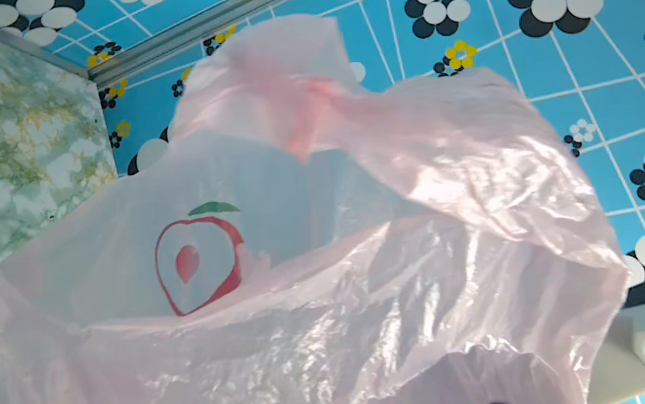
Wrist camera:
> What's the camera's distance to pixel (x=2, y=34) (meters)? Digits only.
0.68
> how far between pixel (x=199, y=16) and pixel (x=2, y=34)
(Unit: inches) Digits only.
13
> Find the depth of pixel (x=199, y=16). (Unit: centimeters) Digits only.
88
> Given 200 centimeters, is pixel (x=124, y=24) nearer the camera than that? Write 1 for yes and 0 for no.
1
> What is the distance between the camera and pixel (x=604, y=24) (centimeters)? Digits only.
83
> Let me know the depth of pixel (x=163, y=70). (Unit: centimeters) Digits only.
92
